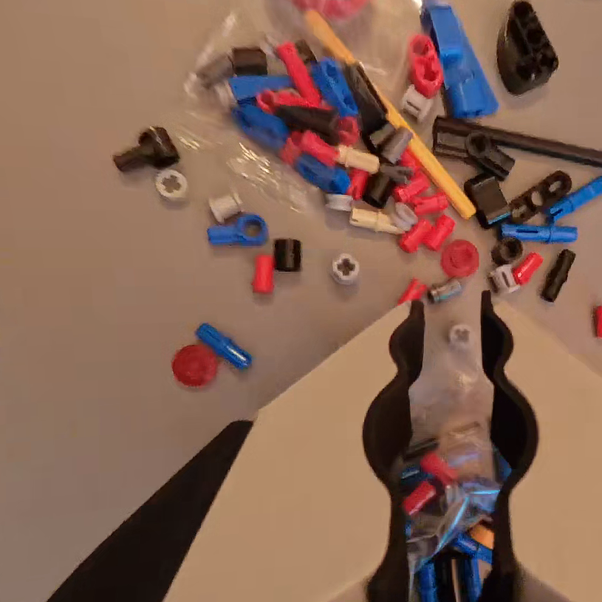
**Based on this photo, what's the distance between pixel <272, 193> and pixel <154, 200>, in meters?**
0.031 meters

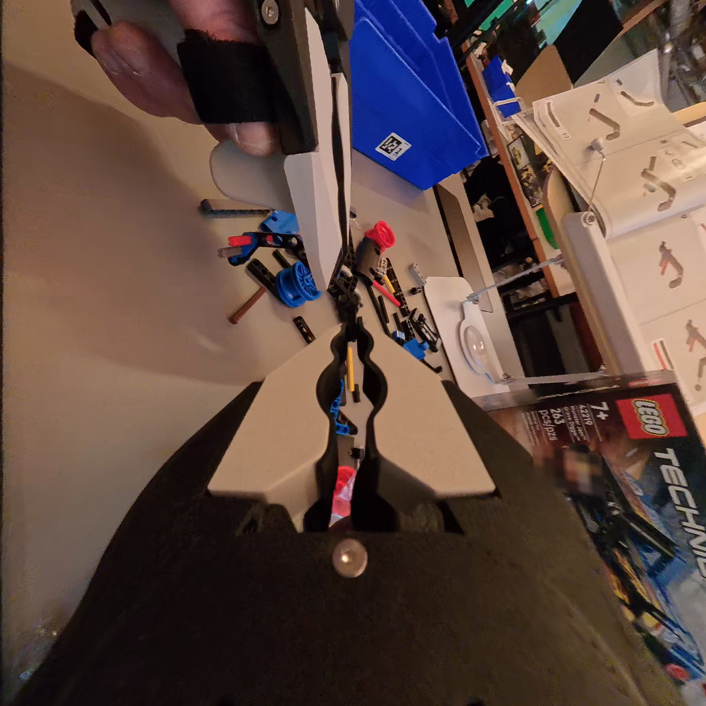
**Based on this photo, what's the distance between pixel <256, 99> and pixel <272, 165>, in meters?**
0.025 meters

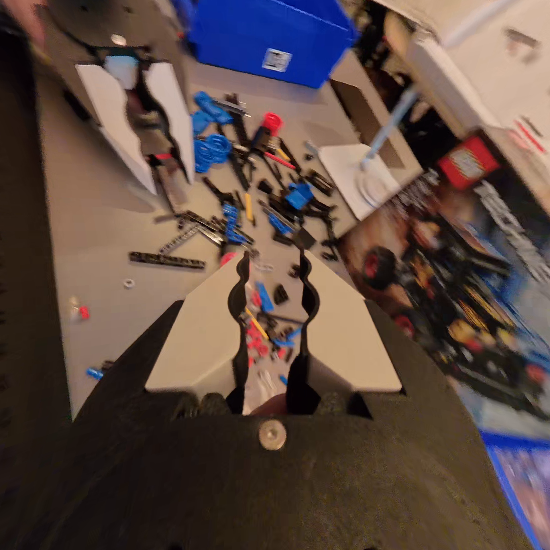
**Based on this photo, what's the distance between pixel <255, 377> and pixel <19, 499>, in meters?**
0.162 meters

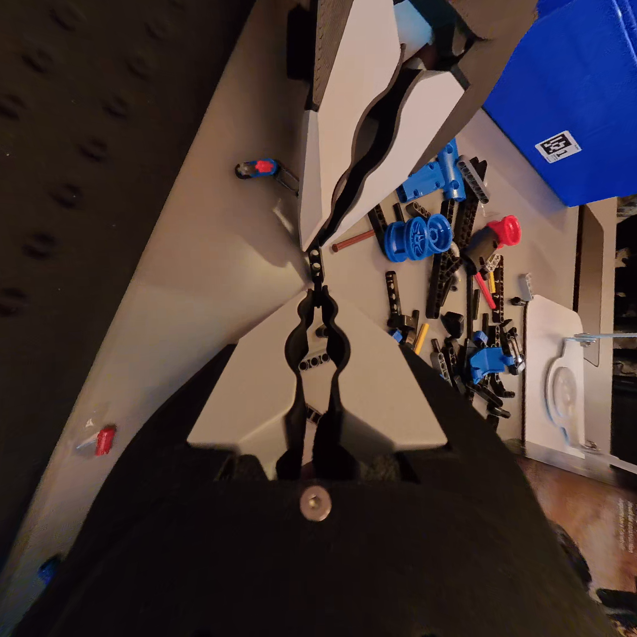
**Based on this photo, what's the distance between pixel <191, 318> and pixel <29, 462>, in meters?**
0.077 meters

